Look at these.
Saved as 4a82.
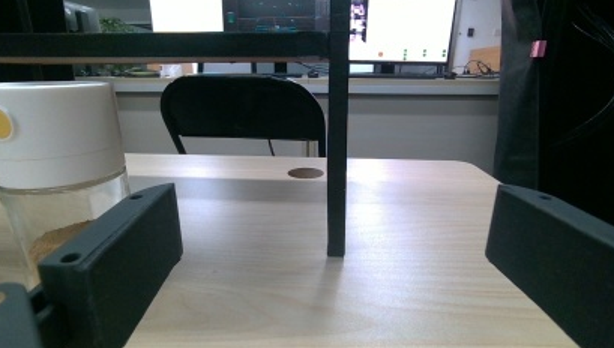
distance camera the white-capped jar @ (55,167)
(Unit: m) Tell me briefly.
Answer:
The scene depth at the white-capped jar @ (55,167) is 0.139 meters.
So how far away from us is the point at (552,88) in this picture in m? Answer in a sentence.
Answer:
Judging by eye, the point at (552,88) is 1.143 meters from the camera.
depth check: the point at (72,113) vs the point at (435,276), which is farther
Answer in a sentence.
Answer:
Ranking the point at (72,113) and the point at (435,276) by depth, the farther comes out as the point at (435,276).
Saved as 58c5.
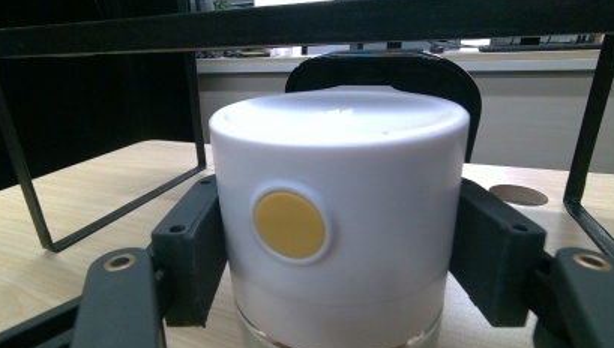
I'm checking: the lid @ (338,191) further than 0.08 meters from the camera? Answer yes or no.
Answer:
No.
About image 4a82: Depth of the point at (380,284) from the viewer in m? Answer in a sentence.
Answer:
In camera coordinates, the point at (380,284) has a depth of 0.176 meters.
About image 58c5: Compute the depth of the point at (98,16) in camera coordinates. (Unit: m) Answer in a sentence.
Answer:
From the lens, the point at (98,16) is about 1.313 meters away.
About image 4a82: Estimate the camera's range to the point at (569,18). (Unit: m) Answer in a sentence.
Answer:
From the lens, the point at (569,18) is about 1.083 meters away.
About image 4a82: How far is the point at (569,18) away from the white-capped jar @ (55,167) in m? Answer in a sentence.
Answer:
The point at (569,18) and the white-capped jar @ (55,167) are 1.450 meters apart.
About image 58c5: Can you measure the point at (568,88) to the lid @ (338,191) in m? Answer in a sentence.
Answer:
The straight-line distance between the point at (568,88) and the lid @ (338,191) is 1.486 meters.
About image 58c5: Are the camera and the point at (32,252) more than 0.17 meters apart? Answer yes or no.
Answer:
Yes.
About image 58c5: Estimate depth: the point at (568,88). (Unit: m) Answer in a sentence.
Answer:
Along the camera's viewing axis, the point at (568,88) is 1.178 meters out.
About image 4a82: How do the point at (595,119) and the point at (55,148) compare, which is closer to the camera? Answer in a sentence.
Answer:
Comparing the point at (595,119) with the point at (55,148), the nearer to the camera is the point at (55,148).
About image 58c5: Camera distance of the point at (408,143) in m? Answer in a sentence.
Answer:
In camera coordinates, the point at (408,143) has a depth of 0.062 meters.
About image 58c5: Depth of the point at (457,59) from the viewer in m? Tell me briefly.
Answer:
The point at (457,59) sits 1.283 meters from the camera.
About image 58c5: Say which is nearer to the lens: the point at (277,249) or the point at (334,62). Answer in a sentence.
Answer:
Out of the point at (277,249) and the point at (334,62), closest to the camera is the point at (277,249).
